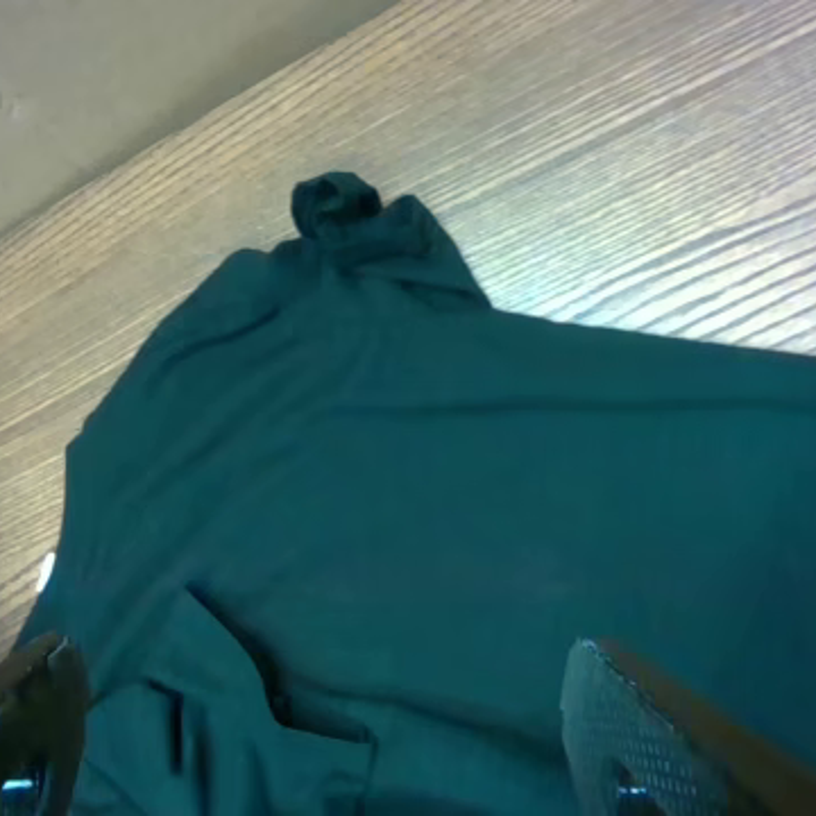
[request] How far should the hand move laterally to line up with the garment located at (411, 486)? Use cm.
[reply] 4.9 right
[request] Depth to the garment, please. Use cm.
[reply] 41.9
